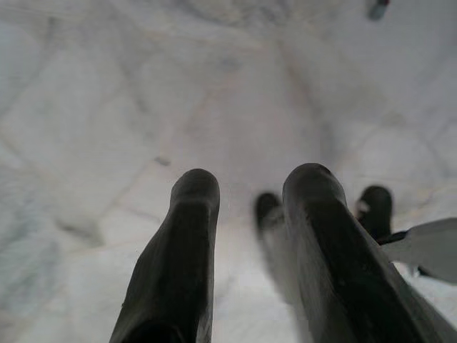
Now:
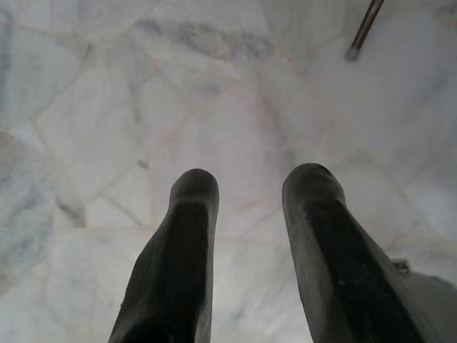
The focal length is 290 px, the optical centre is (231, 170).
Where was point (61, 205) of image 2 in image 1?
[64, 226]
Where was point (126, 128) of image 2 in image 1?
[130, 123]
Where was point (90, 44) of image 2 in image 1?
[52, 17]
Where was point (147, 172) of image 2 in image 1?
[169, 170]
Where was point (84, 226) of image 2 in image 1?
[102, 244]
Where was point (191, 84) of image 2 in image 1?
[203, 60]
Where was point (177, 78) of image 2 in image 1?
[183, 55]
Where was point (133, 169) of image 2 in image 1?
[151, 169]
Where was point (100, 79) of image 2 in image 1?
[77, 64]
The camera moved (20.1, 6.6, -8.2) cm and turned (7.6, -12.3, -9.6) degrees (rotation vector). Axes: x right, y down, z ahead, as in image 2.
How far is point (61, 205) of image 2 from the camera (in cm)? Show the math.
Same point in image 1: (64, 226)
Lens distortion: small
Without the rotation = (64, 226) rotated by (-7.6, 12.3, 9.6) degrees = (126, 238)
Disparity in x = 126 − 61 = 65 px
Pixels from centre = 126 − 231 = -105 px
Depth = (focal length × move right − pixels from centre × move ahead) ÷ disparity = (290 × 20.1 − (-105) × (-8.2)) ÷ 65 = (5829 − 861) ÷ 65 = 4968 ÷ 65 = 76.4 cm
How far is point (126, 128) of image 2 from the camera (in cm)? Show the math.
Same point in image 1: (130, 123)
Lens distortion: small
Without the rotation = (130, 123) rotated by (-7.6, 12.3, 9.6) degrees = (202, 153)
Disparity in x = 202 − 126 = 76 px
Pixels from centre = 202 − 231 = -29 px
Depth = (focal length × move right − pixels from centre × move ahead) ÷ disparity = (290 × 20.1 − (-29) × (-8.2)) ÷ 76 = (5829 − 237.8) ÷ 76 = 5591.2 ÷ 76 = 73.6 cm
